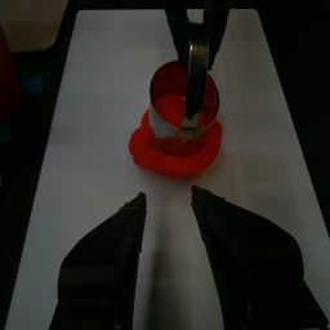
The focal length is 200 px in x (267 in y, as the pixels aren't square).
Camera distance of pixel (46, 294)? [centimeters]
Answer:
About 16.1 centimeters
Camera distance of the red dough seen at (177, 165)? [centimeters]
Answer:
About 17.3 centimeters
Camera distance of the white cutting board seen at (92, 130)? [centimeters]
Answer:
About 22.1 centimeters
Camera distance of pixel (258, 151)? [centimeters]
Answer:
About 21.4 centimeters
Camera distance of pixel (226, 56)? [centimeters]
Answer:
About 27.0 centimeters
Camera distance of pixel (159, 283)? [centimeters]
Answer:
About 16.6 centimeters
